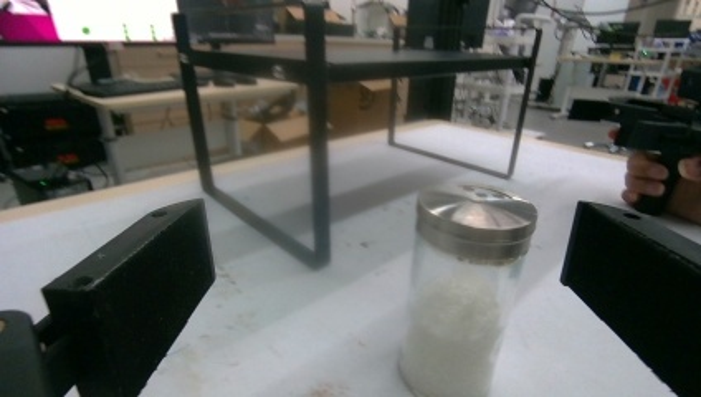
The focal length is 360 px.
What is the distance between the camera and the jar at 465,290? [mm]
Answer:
144 mm.
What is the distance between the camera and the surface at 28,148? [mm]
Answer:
2141 mm.
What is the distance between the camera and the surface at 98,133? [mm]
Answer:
2352 mm.
